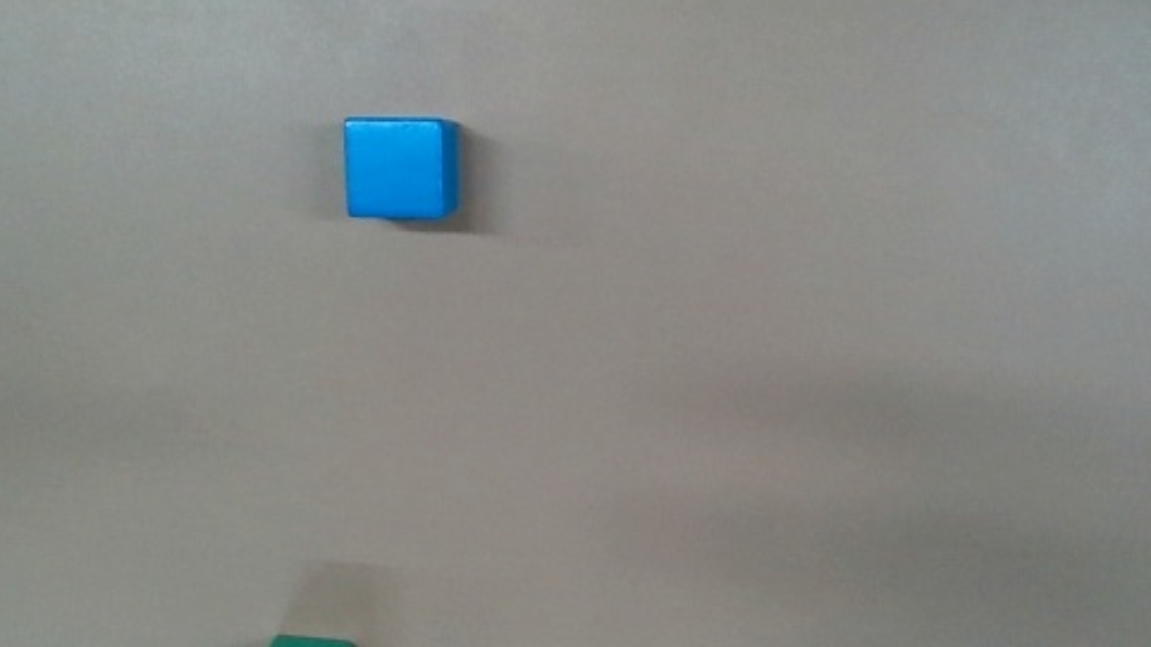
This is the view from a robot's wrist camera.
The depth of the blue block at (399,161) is 47 cm.
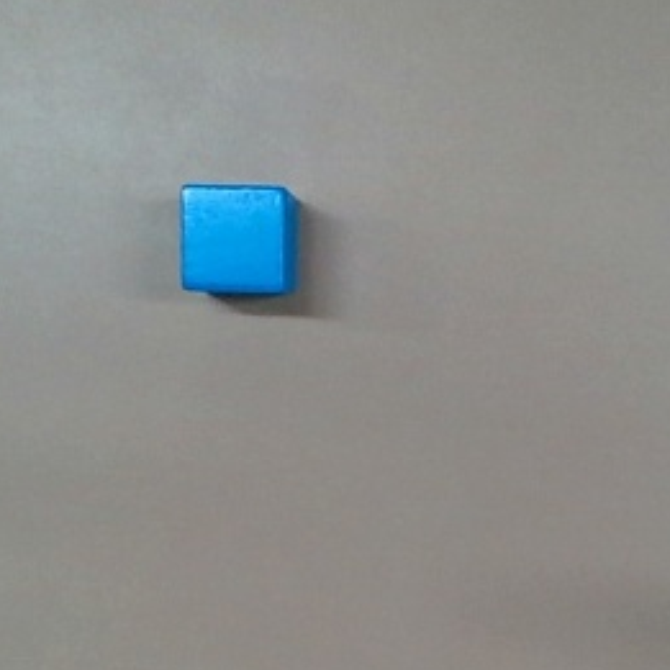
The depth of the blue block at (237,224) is 47 cm.
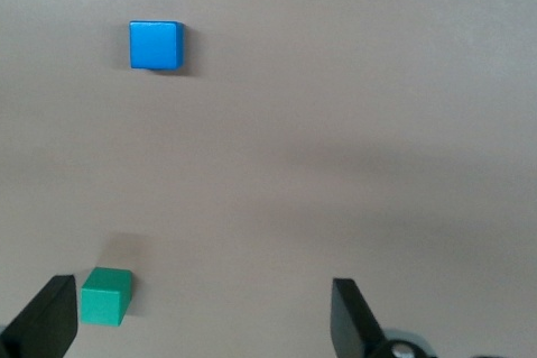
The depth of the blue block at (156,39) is 46 cm.
